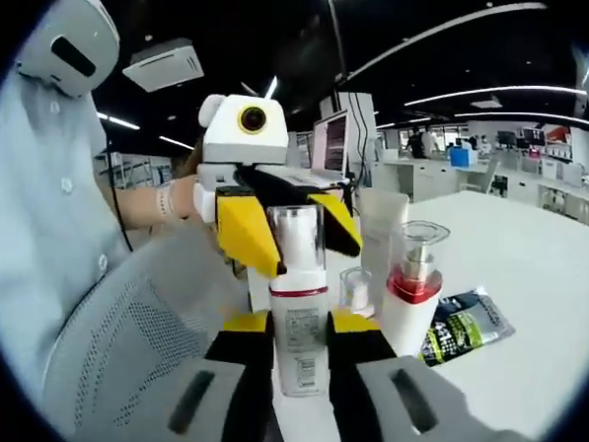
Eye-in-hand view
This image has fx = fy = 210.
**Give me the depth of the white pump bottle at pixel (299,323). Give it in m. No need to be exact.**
Approximately 0.10 metres

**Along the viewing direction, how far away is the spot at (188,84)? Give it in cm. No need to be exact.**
Approximately 250 centimetres

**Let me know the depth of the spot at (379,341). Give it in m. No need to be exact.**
Approximately 0.07 metres

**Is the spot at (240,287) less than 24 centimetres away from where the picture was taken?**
No

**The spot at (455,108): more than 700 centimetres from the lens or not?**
No

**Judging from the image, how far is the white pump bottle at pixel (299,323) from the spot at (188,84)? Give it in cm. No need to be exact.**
Approximately 371 centimetres

